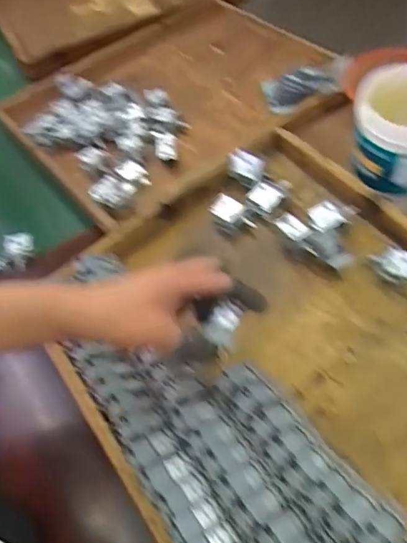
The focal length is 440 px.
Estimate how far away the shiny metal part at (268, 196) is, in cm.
55.0
